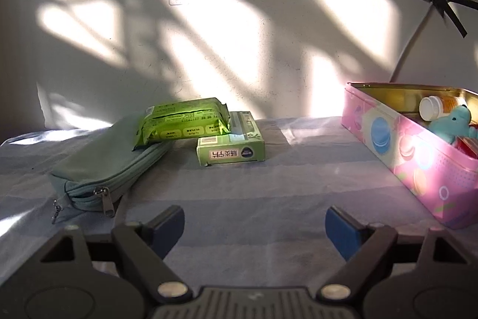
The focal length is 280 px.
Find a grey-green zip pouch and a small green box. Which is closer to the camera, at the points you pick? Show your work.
Grey-green zip pouch: pixel (90, 179), depth ≈ 24.2 cm
Small green box: pixel (245, 144), depth ≈ 32.8 cm
Depths: 24.2 < 32.8
Closer to the camera: grey-green zip pouch
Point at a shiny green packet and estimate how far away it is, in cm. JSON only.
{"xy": [193, 119], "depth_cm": 33.6}
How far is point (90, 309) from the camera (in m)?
0.047
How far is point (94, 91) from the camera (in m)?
0.444
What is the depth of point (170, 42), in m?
0.425
